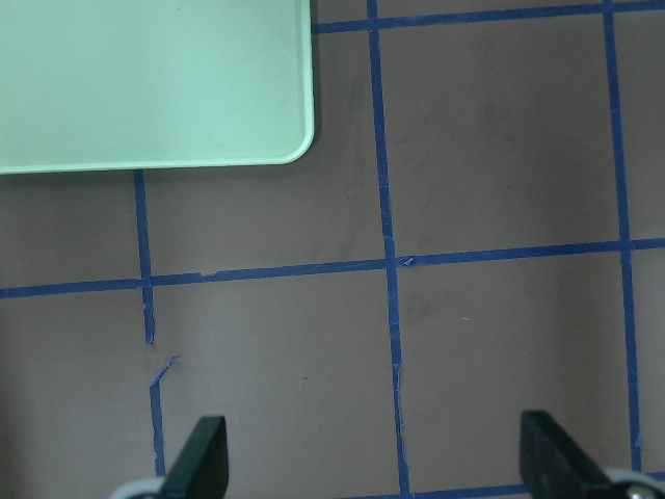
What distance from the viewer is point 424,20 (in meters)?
0.482

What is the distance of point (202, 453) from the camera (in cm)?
12.2

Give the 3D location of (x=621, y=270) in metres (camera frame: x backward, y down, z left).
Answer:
(-0.488, 0.020, -0.292)

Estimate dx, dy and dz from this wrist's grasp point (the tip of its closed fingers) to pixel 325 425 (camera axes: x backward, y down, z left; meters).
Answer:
(-0.326, 0.118, 0.020)

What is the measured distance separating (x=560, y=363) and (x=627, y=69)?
0.305 m

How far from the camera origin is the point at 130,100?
18.71 inches

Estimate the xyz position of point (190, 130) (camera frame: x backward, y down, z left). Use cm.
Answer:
(-47.8, -12.0, 14.2)

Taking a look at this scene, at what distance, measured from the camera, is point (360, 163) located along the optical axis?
0.483 m

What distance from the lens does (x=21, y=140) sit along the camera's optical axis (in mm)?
475

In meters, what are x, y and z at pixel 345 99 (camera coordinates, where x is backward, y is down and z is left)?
(-0.482, -0.152, -0.012)

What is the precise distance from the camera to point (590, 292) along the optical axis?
1.602 ft

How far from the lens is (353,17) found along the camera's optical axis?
48.1 cm

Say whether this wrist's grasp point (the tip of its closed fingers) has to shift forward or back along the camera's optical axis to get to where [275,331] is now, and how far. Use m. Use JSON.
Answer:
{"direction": "forward", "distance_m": 0.324}

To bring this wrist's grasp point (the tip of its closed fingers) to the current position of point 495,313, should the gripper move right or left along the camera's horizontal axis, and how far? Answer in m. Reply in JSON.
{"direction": "right", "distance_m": 0.151}

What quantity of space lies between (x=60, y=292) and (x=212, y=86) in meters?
0.255

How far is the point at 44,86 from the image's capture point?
474mm

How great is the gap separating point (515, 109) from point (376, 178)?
0.156m

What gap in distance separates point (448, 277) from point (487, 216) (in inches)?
2.86

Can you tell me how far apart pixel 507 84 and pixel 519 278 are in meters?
0.195

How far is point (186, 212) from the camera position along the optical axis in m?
0.481

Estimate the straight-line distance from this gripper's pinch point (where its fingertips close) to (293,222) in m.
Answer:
0.338

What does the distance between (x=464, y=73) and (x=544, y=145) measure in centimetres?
10.8
